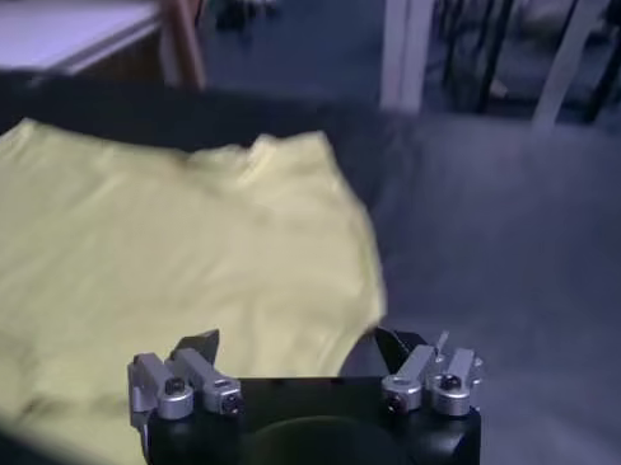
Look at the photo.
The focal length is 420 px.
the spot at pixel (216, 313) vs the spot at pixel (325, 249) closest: spot at pixel (216, 313)
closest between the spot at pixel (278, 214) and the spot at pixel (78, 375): spot at pixel (78, 375)
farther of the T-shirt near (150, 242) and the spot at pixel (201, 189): spot at pixel (201, 189)
